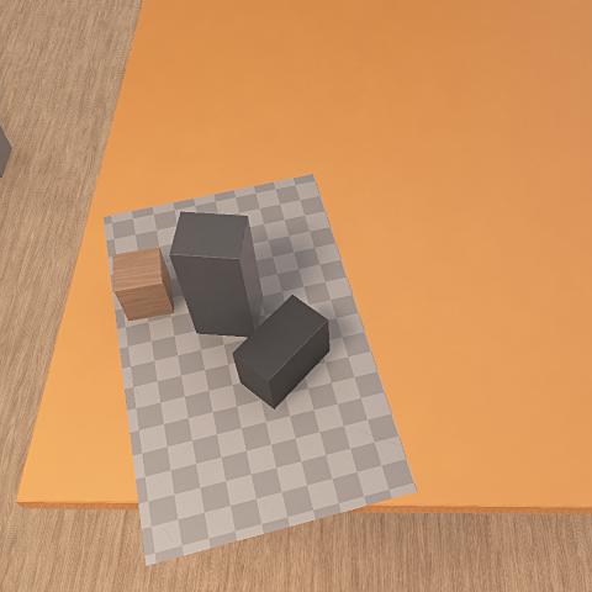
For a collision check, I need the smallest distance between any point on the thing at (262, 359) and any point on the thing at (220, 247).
0.029 metres.
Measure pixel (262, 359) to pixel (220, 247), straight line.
0.139 metres.
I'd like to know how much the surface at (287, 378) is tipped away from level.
90°.
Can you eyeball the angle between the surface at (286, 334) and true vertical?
90°.
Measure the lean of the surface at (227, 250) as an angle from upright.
89°.
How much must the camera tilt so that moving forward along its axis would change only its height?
33°.
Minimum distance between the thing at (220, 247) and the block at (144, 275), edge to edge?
0.035 metres.
